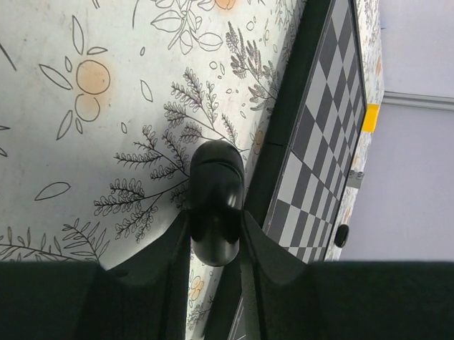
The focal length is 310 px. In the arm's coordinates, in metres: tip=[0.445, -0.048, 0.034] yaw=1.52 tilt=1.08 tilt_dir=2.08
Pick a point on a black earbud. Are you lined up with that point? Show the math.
Black earbud: at (215, 196)
Where the gripper would land if lowered straight down: (183, 203)
Offset right in the picture ≈ -0.018 m (as if seen from straight overhead; perspective puts the point's pixel right of the landing spot)
Offset up in the picture ≈ 0.019 m
Picture right, in the arm's axes = (cos(yaw), sin(yaw)) = (cos(1.52), sin(1.52)) = (0.051, 0.999)
Picture up, in the arm's axes = (-sin(yaw), cos(yaw)) = (-0.999, 0.051)
Move = offset right × picture right + offset up × picture up = -0.018 × (0.051, 0.999) + 0.019 × (-0.999, 0.051) = (-0.020, -0.017) m
Goal = tip + move = (0.445, -0.048) + (-0.020, -0.017) = (0.425, -0.065) m
Length of the move = √((-0.020)² + (-0.017)²) = 0.026 m
Lined up (within 0.02 m)? 0.026 ≥ 0.02, so no
